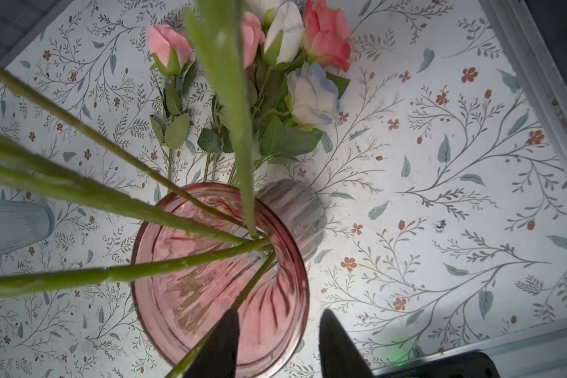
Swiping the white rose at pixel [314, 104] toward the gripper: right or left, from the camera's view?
left
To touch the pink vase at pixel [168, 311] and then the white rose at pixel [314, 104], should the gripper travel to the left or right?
right
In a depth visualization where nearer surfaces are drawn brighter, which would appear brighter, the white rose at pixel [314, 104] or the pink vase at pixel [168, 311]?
the pink vase
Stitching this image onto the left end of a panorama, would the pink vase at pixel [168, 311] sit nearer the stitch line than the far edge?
no
